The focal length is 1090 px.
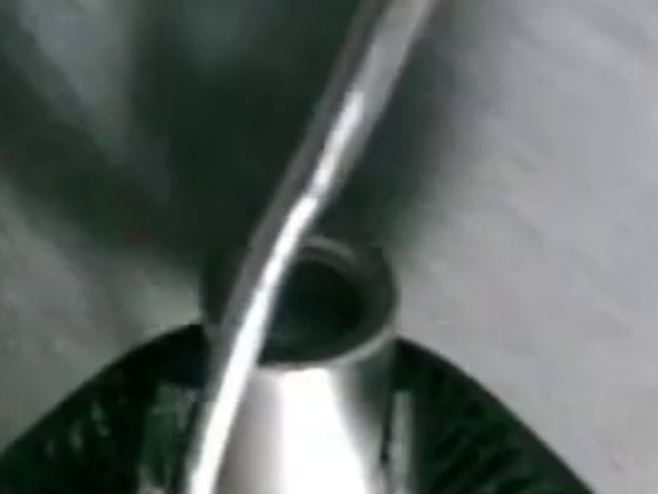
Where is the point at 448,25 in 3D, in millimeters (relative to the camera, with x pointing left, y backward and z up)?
(-12, -109, 22)

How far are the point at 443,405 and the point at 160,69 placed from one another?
0.154ft

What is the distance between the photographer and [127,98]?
4.66 inches

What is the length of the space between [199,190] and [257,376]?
0.027 metres

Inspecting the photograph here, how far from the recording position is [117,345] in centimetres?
15.5

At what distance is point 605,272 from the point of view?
0.455 feet

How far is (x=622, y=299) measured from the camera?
143mm

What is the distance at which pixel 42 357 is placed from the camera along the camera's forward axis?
0.521ft

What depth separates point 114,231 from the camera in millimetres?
136

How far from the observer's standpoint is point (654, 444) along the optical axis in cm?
17.1

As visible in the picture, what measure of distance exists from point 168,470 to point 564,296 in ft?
0.189

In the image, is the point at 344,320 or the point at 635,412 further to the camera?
the point at 635,412

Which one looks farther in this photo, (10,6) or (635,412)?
(635,412)

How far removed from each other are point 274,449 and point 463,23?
0.050 m

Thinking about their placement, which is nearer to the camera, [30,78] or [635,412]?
[30,78]

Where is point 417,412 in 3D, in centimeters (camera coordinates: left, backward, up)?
(-1.0, -11.9, -1.8)

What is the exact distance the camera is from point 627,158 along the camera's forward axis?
0.122m

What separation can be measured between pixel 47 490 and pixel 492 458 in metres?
0.043

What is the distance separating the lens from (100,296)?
14.7cm

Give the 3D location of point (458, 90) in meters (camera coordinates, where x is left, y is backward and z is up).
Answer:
(-0.014, -0.116, 0.017)

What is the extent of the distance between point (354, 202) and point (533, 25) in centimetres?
3.3
